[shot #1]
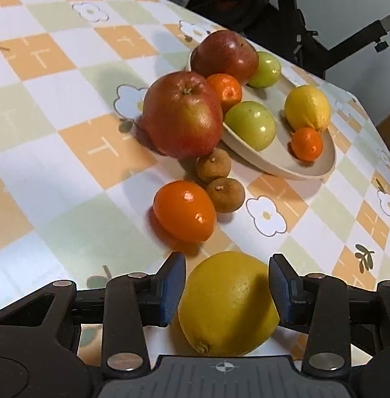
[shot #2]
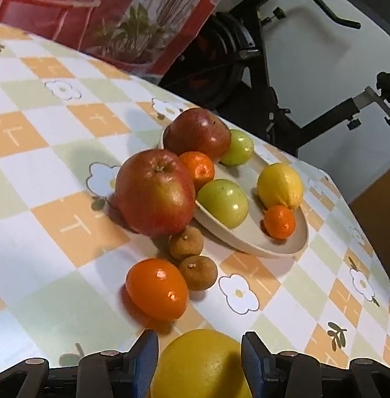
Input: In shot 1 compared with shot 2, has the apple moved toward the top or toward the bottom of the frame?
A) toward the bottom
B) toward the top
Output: B) toward the top
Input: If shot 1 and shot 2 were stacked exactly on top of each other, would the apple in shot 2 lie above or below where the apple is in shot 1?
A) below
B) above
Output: A) below
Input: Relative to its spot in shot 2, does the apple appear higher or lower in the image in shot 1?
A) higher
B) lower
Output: A) higher
